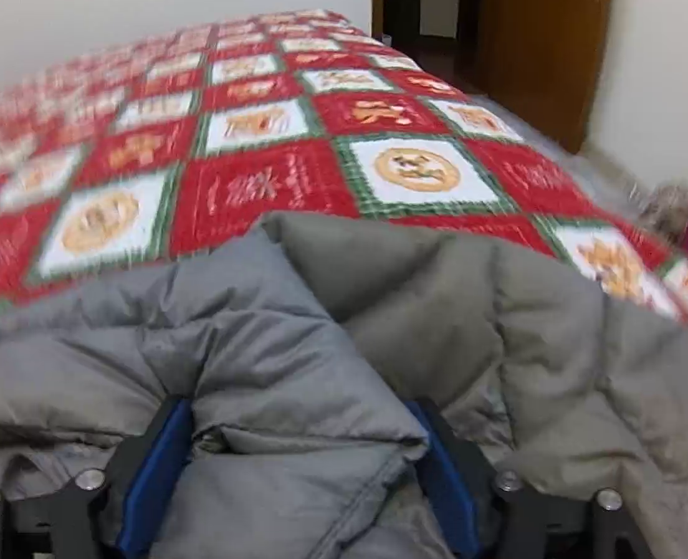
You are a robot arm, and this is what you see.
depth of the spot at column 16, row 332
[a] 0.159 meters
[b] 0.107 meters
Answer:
[b]
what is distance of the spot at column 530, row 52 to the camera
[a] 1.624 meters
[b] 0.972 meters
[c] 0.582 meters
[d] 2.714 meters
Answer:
[a]
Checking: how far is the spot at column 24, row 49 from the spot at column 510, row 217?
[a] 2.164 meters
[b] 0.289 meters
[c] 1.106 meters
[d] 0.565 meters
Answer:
[a]
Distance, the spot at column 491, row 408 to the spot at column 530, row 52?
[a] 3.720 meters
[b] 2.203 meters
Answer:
[b]
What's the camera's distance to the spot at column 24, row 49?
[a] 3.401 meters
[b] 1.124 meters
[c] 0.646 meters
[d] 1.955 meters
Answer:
[b]
